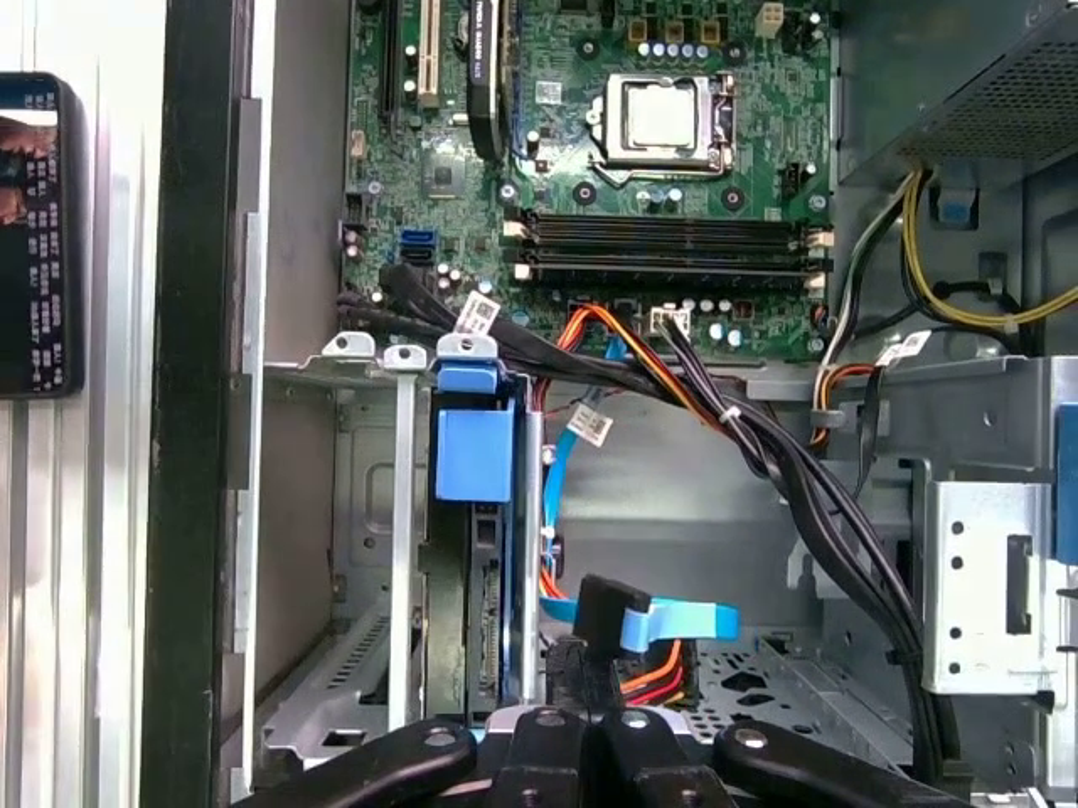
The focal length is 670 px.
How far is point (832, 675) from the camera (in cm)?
30.9
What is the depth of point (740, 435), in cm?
27.4
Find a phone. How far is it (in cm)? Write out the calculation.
Position in the image: (42, 349)
Endpoints: (42, 74), (42, 398)
Apparent span = 398 − 74 = 324 px
Real span ≈ 16.4 cm
Distance from the camera = focal length × real span / apparent span = 670 × 16.4 / 324 = 33.9 cm
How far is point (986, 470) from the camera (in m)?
0.21
